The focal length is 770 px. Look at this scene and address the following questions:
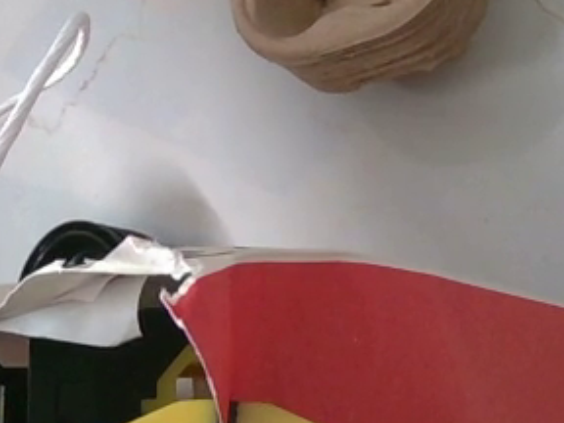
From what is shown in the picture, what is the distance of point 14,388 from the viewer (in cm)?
15.5

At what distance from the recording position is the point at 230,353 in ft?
0.329

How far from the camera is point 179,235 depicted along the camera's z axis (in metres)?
0.453

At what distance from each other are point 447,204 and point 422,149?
0.032 meters

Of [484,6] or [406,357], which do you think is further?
[484,6]

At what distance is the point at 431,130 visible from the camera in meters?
0.383

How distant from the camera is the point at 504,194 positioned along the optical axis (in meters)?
0.357

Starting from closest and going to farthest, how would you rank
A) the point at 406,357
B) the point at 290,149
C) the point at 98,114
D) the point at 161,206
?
the point at 406,357
the point at 290,149
the point at 161,206
the point at 98,114

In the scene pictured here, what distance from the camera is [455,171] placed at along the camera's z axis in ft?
1.220

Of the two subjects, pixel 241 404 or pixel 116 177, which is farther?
pixel 116 177

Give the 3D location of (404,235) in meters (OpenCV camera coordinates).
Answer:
(0.058, 0.011, 0.378)

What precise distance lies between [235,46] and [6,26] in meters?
0.244

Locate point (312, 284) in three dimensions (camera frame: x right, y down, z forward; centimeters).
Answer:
(0.4, 1.1, 11.7)

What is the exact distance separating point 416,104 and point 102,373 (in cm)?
26.9

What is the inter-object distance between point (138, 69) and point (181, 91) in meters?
0.046

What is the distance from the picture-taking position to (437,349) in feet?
0.447

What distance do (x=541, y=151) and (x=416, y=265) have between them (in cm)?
7.6

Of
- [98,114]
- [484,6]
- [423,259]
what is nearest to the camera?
[484,6]

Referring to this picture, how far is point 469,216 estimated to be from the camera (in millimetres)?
364

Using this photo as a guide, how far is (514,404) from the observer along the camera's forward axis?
15.2 cm

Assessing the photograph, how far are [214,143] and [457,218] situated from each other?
0.156 meters

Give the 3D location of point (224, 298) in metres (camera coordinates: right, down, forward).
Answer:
(-0.008, 0.011, 0.103)

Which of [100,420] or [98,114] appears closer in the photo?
[100,420]
